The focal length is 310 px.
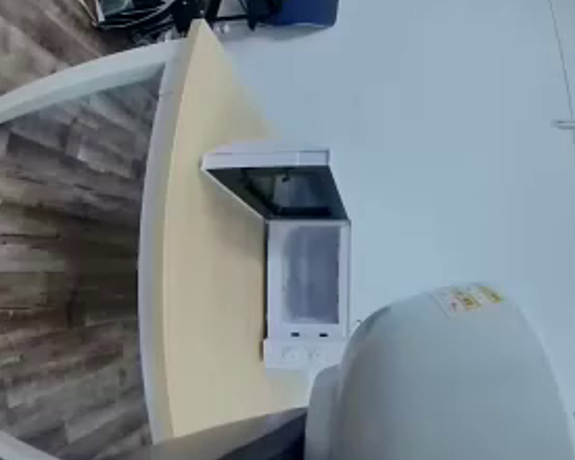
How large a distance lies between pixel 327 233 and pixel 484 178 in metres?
0.880

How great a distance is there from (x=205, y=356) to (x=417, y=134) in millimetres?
1250

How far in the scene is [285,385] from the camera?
102.6 centimetres

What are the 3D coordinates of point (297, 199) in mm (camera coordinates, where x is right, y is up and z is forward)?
(22, 69, 738)

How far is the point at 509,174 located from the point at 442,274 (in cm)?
58.3

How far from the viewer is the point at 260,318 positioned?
0.877m

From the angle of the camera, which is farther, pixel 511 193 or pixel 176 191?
pixel 511 193

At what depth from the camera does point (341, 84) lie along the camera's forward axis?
1.477 m

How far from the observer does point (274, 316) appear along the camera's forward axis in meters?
0.891

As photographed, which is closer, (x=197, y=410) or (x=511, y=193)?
(x=197, y=410)

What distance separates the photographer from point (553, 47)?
1.184 m

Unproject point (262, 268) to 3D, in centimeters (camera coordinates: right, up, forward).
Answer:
(-7.1, -10.6, 90.5)

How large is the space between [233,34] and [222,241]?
1479mm

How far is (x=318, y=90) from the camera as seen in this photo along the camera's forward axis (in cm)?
150.5

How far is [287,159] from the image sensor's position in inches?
21.73

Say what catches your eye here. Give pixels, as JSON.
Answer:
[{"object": "bowl", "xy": [444, 438]}]

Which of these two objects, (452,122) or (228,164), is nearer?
(228,164)

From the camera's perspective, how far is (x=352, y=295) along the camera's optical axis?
2.718ft
